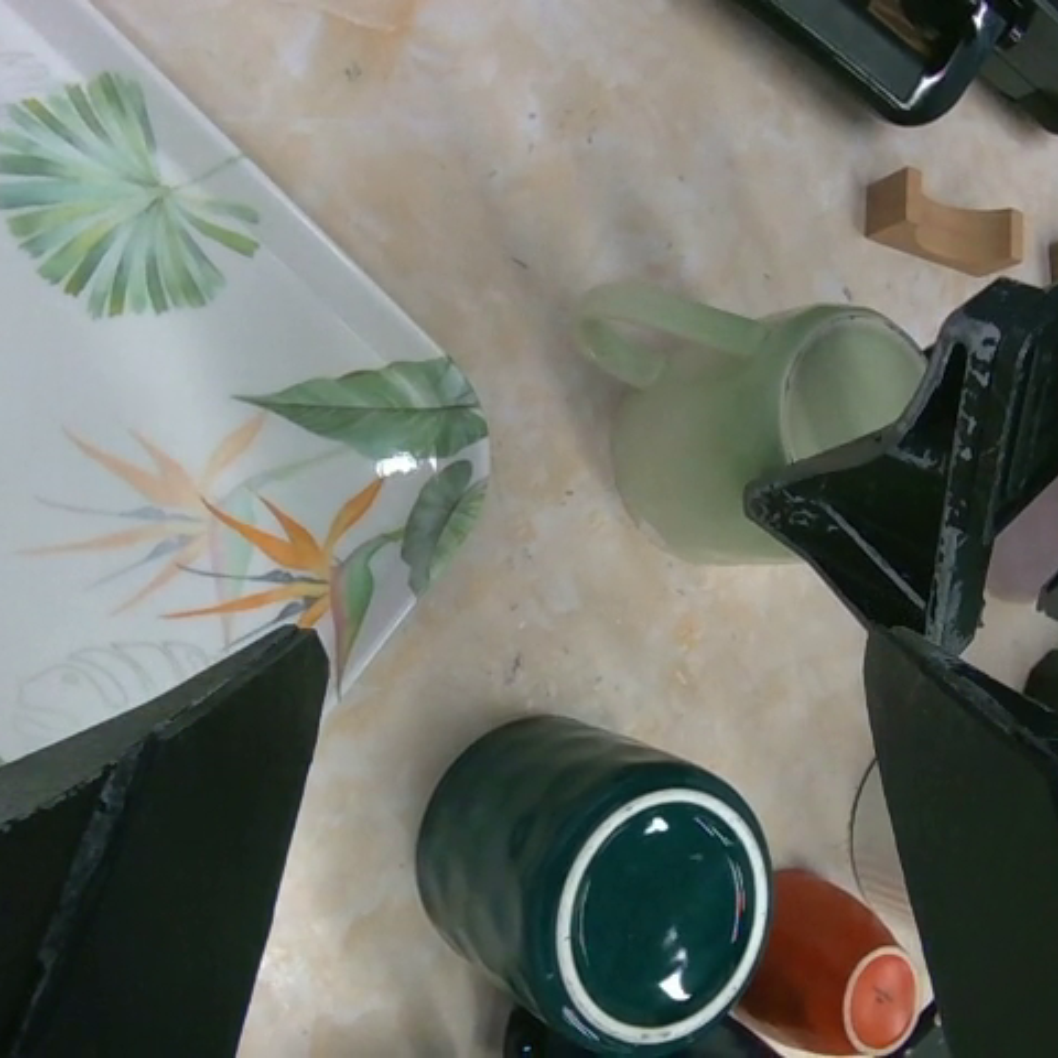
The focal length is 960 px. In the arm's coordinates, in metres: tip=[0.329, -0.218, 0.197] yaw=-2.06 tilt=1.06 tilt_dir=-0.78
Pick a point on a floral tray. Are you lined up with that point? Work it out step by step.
Floral tray: pixel (65, 435)
Spot straight below the gripper: (348, 649)
Error right in the picture ≈ -0.081 m
Error up in the picture ≈ 0.060 m
Picture right, in the arm's axes = (cos(yaw), sin(yaw)) = (cos(-2.06), sin(-2.06)) = (-0.470, -0.883)
Picture up, in the arm's axes = (-sin(yaw), cos(yaw)) = (0.883, -0.470)
Move = error right × picture right + error up × picture up = -0.081 × (-0.470, -0.883) + 0.060 × (0.883, -0.470) = (0.091, 0.043) m
New position = tip + move = (0.329, -0.218) + (0.091, 0.043) = (0.420, -0.175) m
Length of the move = √(0.091² + 0.043²) = 0.101 m
Lined up (within 0.02 m)? 0.101 ≥ 0.02, so no
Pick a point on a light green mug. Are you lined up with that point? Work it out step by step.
Light green mug: pixel (759, 391)
Spot straight below the gripper: (348, 649)
Error right in the picture ≈ 0.106 m
Error up in the picture ≈ 0.079 m
Picture right, in the arm's axes = (cos(yaw), sin(yaw)) = (cos(-2.06), sin(-2.06)) = (-0.470, -0.883)
Picture up, in the arm's axes = (-sin(yaw), cos(yaw)) = (0.883, -0.470)
Move = error right × picture right + error up × picture up = 0.106 × (-0.470, -0.883) + 0.079 × (0.883, -0.470) = (0.020, -0.131) m
New position = tip + move = (0.329, -0.218) + (0.020, -0.131) = (0.349, -0.349) m
Length of the move = √(0.020² + (-0.131)²) = 0.133 m
Lined up (within 0.02 m)? 0.133 ≥ 0.02, so no
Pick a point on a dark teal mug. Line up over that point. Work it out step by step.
Dark teal mug: pixel (591, 858)
Spot straight below the gripper: (348, 649)
Error right in the picture ≈ 0.051 m
Error up in the picture ≈ -0.054 m
Picture right, in the arm's axes = (cos(yaw), sin(yaw)) = (cos(-2.06), sin(-2.06)) = (-0.470, -0.883)
Picture up, in the arm's axes = (-sin(yaw), cos(yaw)) = (0.883, -0.470)
Move = error right × picture right + error up × picture up = 0.051 × (-0.470, -0.883) + (-0.054) × (0.883, -0.470) = (-0.072, -0.020) m
New position = tip + move = (0.329, -0.218) + (-0.072, -0.020) = (0.257, -0.238) m
Length of the move = √((-0.072)² + (-0.020)²) = 0.075 m
Lined up before moving (within 0.02 m)? 0.075 ≥ 0.02, so no
